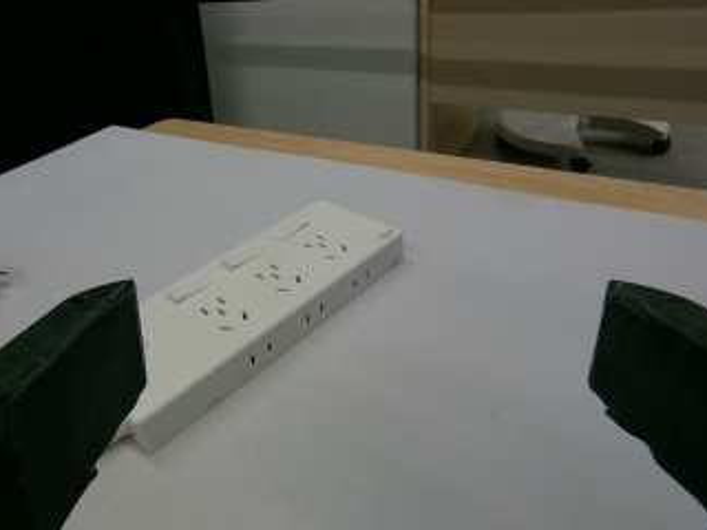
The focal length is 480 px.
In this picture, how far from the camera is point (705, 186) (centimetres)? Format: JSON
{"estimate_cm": 164.0}
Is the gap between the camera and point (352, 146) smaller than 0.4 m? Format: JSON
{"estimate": false}
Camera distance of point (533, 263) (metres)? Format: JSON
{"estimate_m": 0.344}
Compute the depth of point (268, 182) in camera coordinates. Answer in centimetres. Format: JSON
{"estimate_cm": 48.1}
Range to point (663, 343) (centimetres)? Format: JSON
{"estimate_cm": 7.8}
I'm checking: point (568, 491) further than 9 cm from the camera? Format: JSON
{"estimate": true}
